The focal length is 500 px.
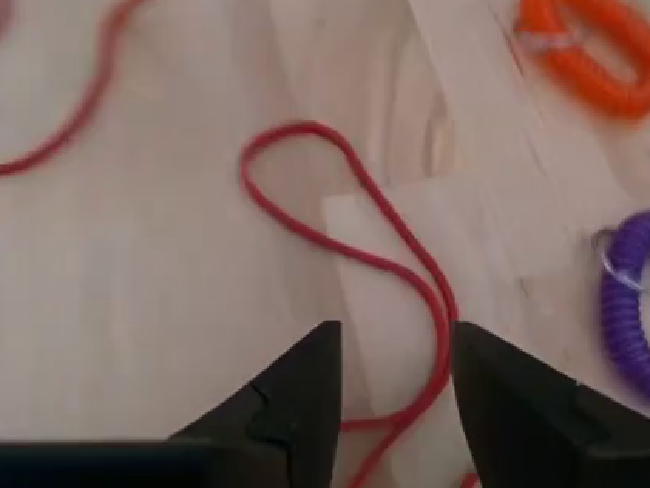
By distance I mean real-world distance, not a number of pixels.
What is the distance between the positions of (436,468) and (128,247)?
9.4 centimetres

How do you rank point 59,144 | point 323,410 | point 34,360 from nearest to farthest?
1. point 323,410
2. point 34,360
3. point 59,144

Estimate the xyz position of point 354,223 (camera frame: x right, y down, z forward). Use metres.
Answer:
(0.008, -0.006, 0.138)

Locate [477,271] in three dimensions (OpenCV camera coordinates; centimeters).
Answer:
(4.2, 0.7, 13.5)

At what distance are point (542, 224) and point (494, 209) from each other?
0.58 inches

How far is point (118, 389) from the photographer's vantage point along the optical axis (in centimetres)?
11.9

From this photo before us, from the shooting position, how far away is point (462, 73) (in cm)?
15.9

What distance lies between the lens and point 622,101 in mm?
153

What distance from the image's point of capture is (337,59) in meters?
0.16

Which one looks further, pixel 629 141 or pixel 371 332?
pixel 629 141

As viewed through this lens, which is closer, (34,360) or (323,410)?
(323,410)

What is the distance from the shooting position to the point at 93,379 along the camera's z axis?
0.391 feet

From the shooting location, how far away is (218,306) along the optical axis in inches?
5.01

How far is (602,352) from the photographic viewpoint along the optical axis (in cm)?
12.9

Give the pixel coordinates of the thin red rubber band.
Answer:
[382,243]

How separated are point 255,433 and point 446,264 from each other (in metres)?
0.09

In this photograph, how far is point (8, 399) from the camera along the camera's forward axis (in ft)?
0.38

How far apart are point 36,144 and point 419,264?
109 mm
